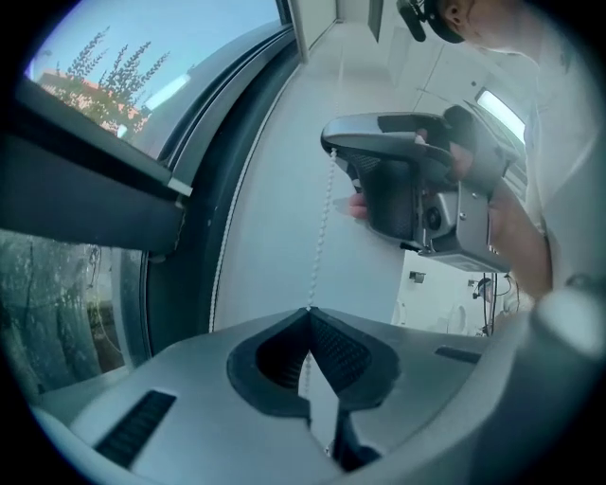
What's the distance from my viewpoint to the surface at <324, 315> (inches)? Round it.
4 inches

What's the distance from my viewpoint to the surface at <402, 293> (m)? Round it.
1.48 metres

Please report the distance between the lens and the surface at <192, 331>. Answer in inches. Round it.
6 inches

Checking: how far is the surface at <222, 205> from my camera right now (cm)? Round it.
16 centimetres

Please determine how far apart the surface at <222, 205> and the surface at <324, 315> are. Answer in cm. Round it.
16 centimetres

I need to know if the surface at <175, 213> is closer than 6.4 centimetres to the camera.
nope

